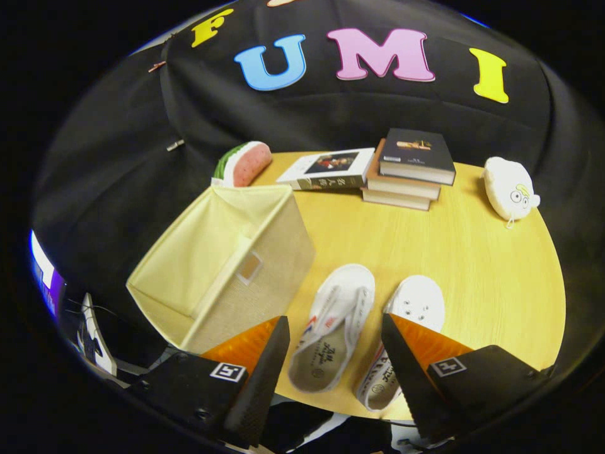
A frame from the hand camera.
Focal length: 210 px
Would you say the watermelon plush at pixel x=244, y=164 or the white plush at pixel x=509, y=188 is farther from the camera?
The watermelon plush.
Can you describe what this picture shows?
A two-fingered gripper is held over a yellow wooden table with a pair of white shoes, an open fabric box, some books and two soft toys, in front of a black cloth with colourful letters.
Judge whether the open storage box at pixel x=222, y=265 lies more than 40 in away from the camera. (yes/no)
No.
how far the white plush at pixel x=509, y=188 from the open storage box at pixel x=222, y=265
About 26.4 in.
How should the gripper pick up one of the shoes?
Grip the shoe gently by one side of its opening and lift it slowly so the soft canvas doesn't slip.
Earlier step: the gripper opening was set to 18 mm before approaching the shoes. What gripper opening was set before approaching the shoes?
The gripper opening was set to 18 mm.
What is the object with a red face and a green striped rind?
It is a soft toy shaped like a slice of watermelon.
depth of the table at pixel x=493, y=277
About 9.3 in.
